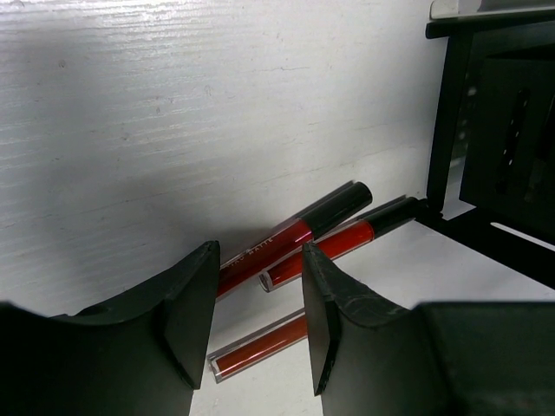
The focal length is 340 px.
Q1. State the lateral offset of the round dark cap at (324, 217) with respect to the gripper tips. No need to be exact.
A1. Roughly 3 cm to the right for the round dark cap at (324, 217).

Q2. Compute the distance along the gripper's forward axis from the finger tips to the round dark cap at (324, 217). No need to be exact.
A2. I'd say 2 cm.

